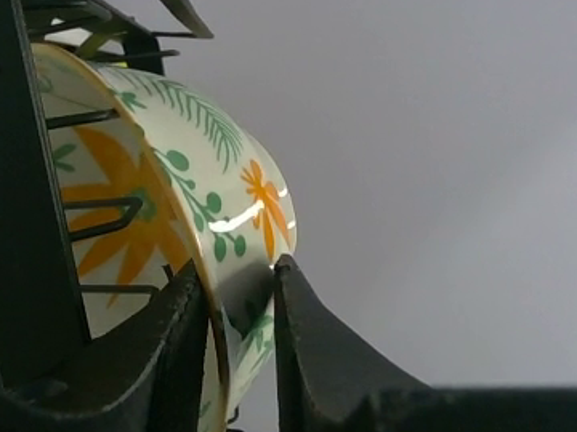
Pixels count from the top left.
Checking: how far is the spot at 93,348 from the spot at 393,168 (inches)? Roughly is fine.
30 in
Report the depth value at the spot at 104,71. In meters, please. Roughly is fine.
0.14 m
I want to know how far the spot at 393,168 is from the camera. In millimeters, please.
829 mm
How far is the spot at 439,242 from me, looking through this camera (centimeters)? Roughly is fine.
85 cm
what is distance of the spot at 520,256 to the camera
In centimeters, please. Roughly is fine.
86 cm
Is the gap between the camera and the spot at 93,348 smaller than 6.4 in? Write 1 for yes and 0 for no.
1
